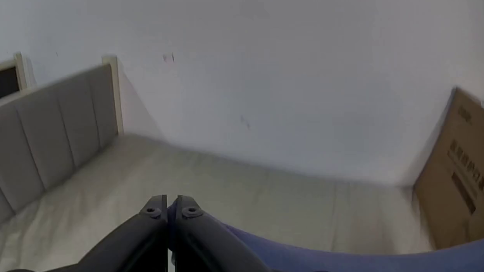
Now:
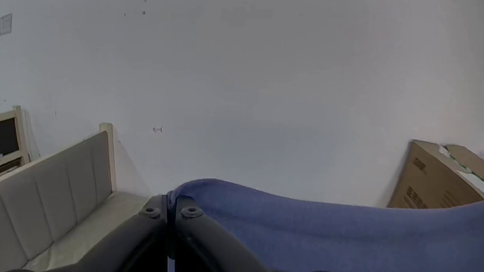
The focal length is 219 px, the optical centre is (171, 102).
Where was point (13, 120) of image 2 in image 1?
[14, 69]
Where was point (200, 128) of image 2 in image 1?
[219, 52]
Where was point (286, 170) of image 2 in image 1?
[322, 105]
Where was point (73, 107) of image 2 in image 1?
[74, 44]
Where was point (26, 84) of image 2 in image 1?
[27, 30]
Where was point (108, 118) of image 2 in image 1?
[112, 51]
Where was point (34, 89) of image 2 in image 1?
[34, 33]
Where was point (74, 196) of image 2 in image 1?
[70, 137]
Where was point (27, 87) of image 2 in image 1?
[28, 33]
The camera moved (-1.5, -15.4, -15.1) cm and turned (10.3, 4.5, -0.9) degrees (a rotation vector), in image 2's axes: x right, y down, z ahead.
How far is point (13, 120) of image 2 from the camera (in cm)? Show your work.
Match in image 1: (14, 69)
Lens distortion: too large to triangulate
Estimated depth ≈ 133.7 cm
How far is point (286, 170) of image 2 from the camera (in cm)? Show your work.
Match in image 1: (322, 105)
Lens distortion: too large to triangulate
Estimated depth ≈ 83.9 cm
